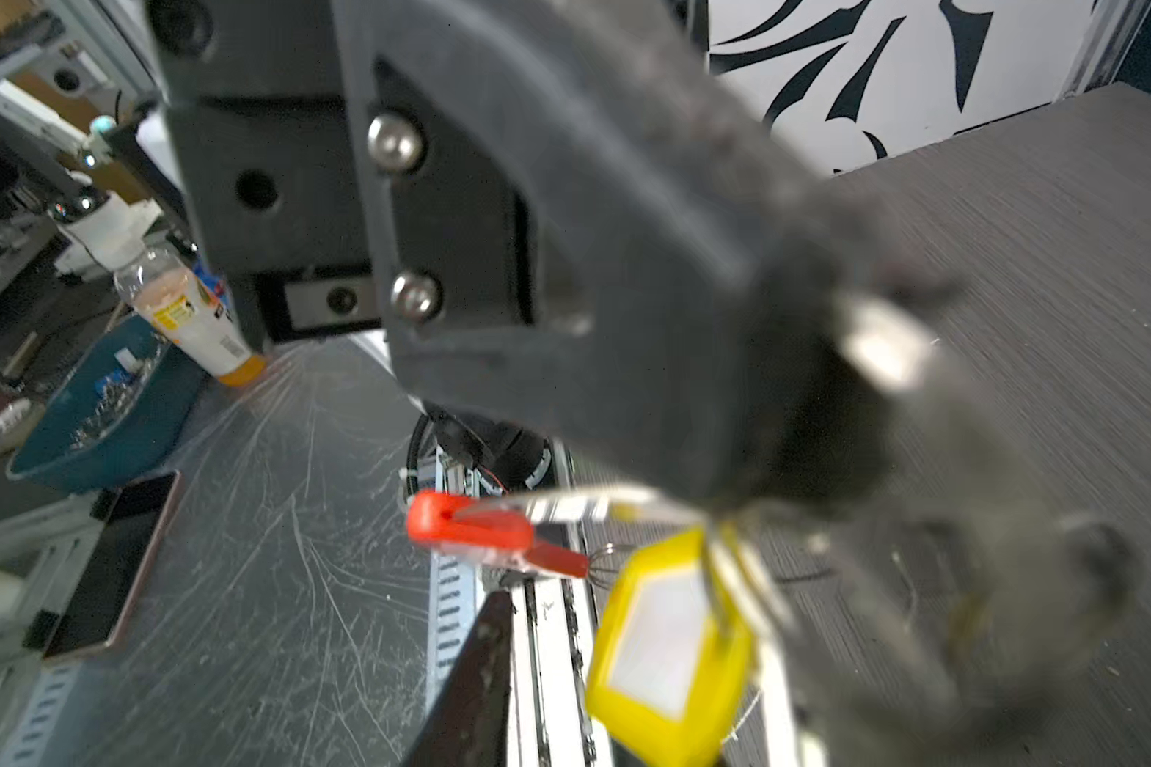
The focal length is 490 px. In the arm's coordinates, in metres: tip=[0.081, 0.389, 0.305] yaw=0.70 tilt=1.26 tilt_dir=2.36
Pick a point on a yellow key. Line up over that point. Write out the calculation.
Yellow key: pixel (670, 640)
Spot straight below the gripper: below the picture
Error right in the picture ≈ 0.022 m
Error up in the picture ≈ -0.008 m (measured in the arm's xy plane; from this camera angle, the point appears above the landing spot)
Picture right, in the arm's axes = (cos(yaw), sin(yaw)) = (cos(0.70), sin(0.70)) = (0.765, 0.644)
Picture up, in the arm's axes = (-sin(yaw), cos(yaw)) = (-0.644, 0.765)
Move = error right * picture right + error up * picture up = 0.022 * (0.765, 0.644) + (-0.008) * (-0.644, 0.765) = (0.022, 0.008) m
Target = tip + move = (0.081, 0.389) + (0.022, 0.008) = (0.103, 0.397) m
Distance to move = sqrt(0.022^2 + 0.008^2) = 0.023 m
Already lined up (within 0.02 m)? 0.023 >= 0.02, so no
